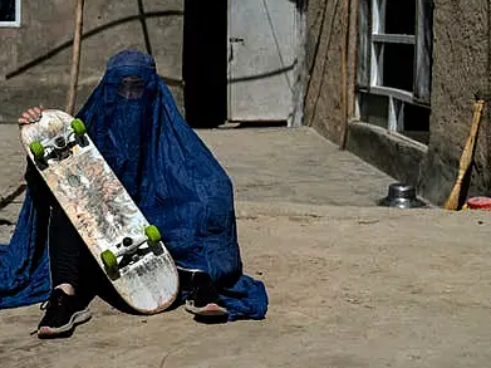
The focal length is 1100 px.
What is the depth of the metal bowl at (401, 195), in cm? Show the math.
Edge pixels: (379, 200), (426, 205)
Real size ~ 35.6 cm
Size in pixels = sqrt((426 - 379)**2 + (205 - 200)**2) = 47 px
Depth = focal length * real size / size in pixels = 1100 * 35.6 / 47 = 833.2 cm
